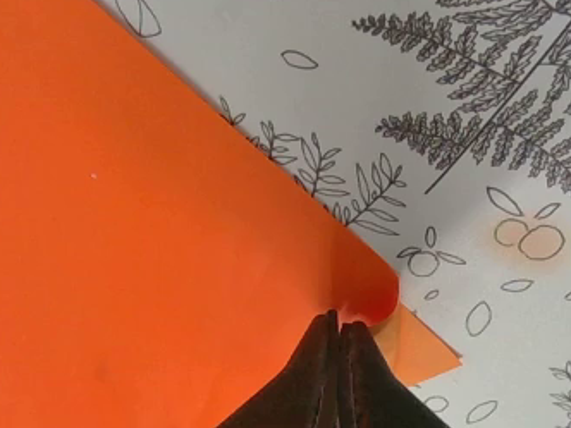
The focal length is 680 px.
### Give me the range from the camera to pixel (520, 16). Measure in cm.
The depth is 10.4 cm.

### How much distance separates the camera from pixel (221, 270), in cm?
Close to 15.3 cm.

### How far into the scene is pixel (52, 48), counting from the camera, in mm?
Roughly 131 mm from the viewpoint.

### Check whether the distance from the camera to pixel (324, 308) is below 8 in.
yep

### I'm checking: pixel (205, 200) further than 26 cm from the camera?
nope

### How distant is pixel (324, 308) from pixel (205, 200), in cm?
Estimated: 3.6 cm.

